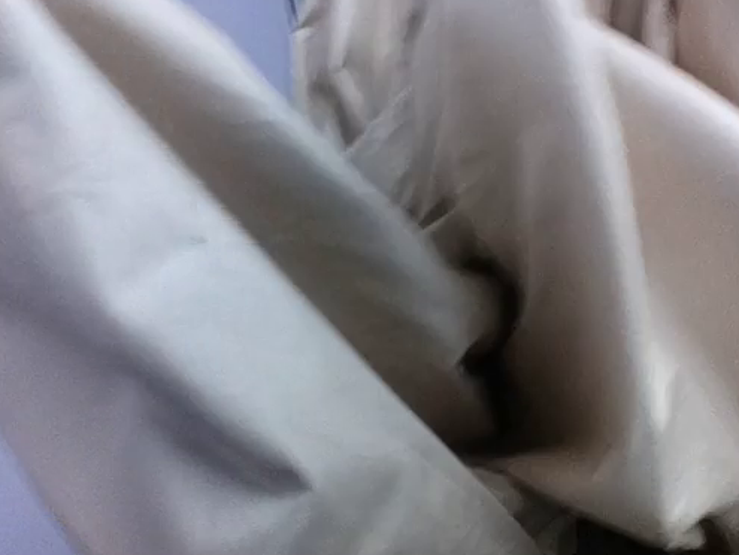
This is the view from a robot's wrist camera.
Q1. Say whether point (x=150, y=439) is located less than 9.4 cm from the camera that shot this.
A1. Yes

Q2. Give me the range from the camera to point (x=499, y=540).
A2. Approx. 6.9 cm

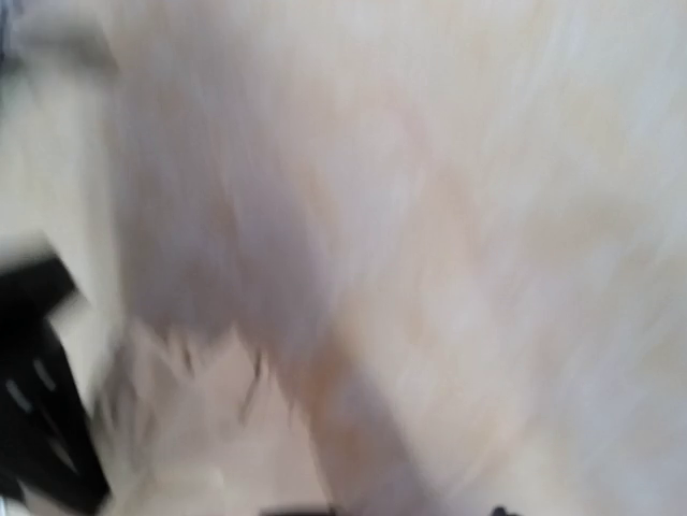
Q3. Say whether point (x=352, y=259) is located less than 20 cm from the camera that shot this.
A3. No

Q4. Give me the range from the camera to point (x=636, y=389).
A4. Approx. 20.3 cm

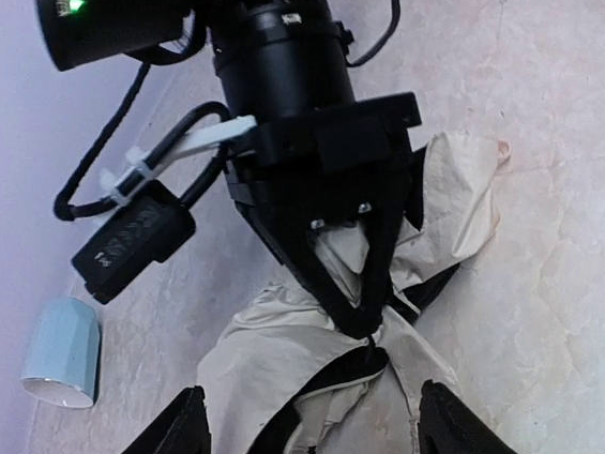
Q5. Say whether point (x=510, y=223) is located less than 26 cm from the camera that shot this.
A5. Yes

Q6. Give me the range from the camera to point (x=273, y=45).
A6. Approx. 13.4 cm

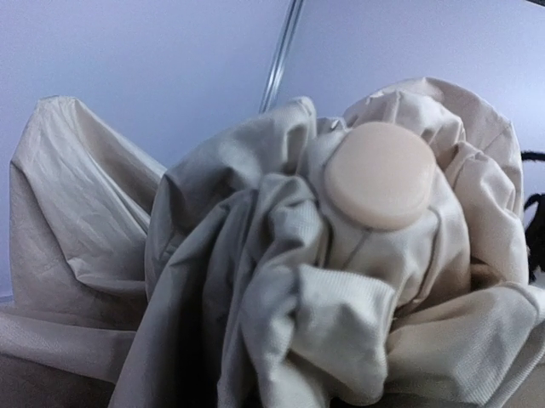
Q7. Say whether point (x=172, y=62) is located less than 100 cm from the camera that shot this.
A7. Yes

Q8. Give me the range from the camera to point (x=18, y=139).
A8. Approx. 34.2 cm

